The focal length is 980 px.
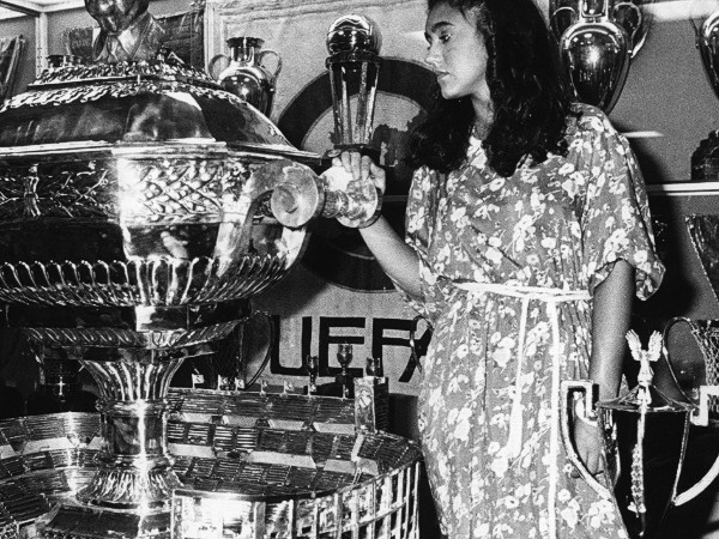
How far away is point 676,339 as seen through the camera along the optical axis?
2.20m

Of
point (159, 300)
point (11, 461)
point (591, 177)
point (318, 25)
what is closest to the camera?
point (159, 300)

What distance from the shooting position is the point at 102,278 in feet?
2.55

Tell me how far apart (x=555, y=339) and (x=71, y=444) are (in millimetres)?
662

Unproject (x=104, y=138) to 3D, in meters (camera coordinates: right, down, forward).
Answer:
(-0.20, -0.10, 0.76)

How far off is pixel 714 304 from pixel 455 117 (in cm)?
95

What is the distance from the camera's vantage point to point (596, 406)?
0.81 metres

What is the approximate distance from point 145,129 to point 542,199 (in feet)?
2.41

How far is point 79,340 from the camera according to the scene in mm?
890

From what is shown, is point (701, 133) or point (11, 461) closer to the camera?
point (11, 461)

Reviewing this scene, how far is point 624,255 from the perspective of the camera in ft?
4.42

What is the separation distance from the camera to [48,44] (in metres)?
2.91

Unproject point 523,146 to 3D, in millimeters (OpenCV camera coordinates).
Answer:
(229, -173, 1385)

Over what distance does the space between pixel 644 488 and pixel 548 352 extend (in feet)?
1.89

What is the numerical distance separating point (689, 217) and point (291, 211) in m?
1.66

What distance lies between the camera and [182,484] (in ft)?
3.51

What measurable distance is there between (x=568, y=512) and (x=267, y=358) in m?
1.44

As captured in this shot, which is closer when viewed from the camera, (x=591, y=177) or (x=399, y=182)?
(x=591, y=177)

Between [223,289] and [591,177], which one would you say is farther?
[591,177]

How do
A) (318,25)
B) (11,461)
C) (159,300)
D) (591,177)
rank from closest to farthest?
1. (159,300)
2. (11,461)
3. (591,177)
4. (318,25)

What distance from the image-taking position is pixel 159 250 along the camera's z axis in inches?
30.1

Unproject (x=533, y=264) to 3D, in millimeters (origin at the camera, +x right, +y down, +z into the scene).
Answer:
(240, -8, 1360)

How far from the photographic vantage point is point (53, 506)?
1.09 m
